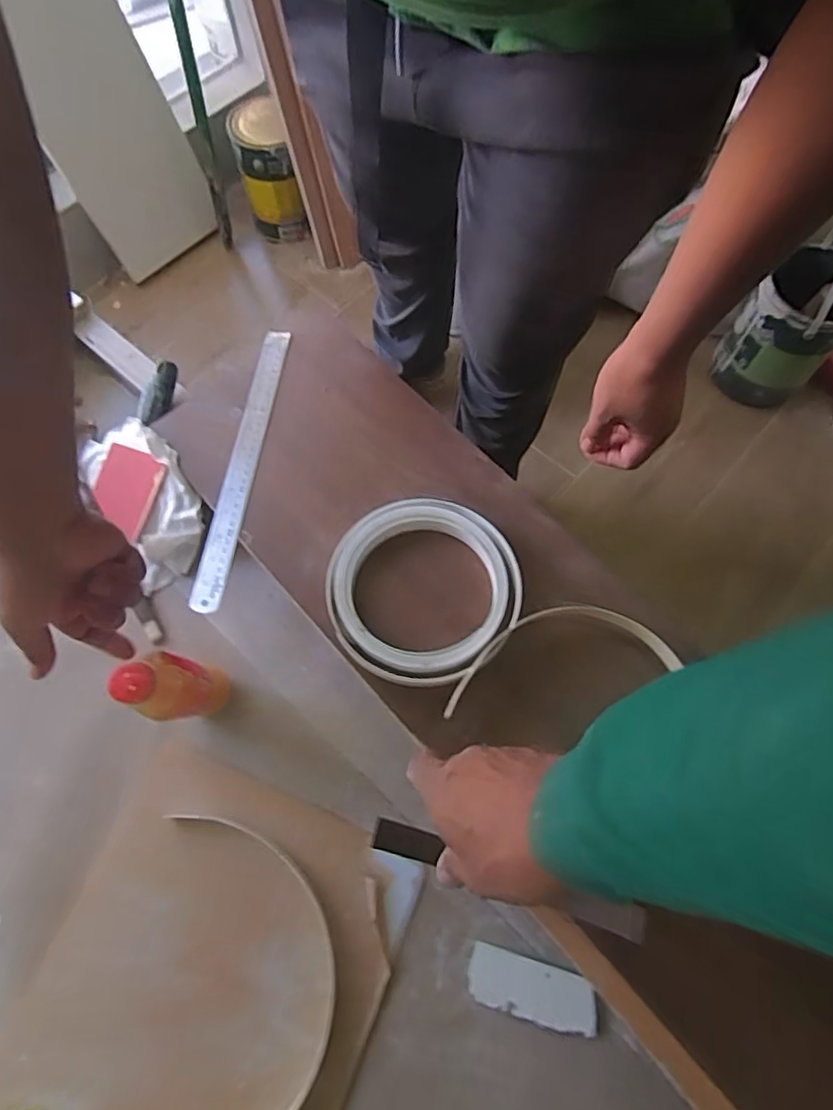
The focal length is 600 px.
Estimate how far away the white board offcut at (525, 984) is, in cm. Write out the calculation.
Endpoints: (467, 969), (598, 1014)
Real size ~ 11.4 cm
Size in pixels = sqrt((598 - 467)**2 + (1014 - 969)**2) = 139 px
Distance from the camera = focal length * real size / size in pixels = 600 * 11.4 / 139 = 49.2 cm
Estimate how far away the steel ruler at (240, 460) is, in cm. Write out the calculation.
Endpoints: (281, 331), (201, 615)
Real size ~ 31.0 cm
Size in pixels = sqrt((281 - 201)**2 + (615 - 331)**2) = 295 px
Distance from the camera = focal length * real size / size in pixels = 600 * 31.0 / 295 = 63.1 cm
